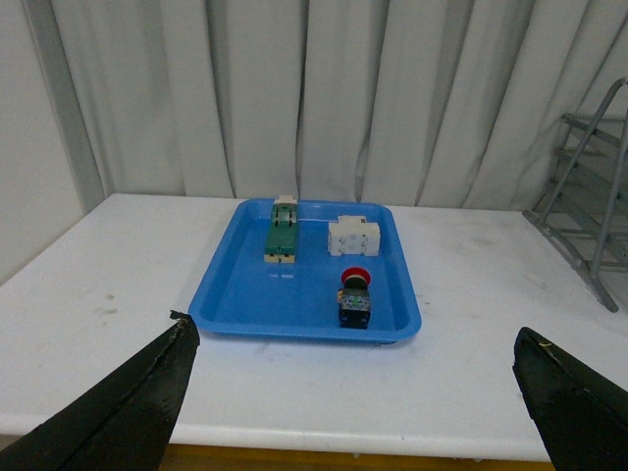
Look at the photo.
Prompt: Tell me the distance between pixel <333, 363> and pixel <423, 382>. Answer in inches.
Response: 3.8 inches

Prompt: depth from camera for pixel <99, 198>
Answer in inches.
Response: 28.8 inches

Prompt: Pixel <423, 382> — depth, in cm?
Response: 40.4 centimetres

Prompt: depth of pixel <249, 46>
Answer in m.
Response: 0.581 metres

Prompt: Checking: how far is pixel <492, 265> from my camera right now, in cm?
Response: 59.0 centimetres

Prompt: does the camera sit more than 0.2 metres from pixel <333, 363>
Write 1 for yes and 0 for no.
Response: 1

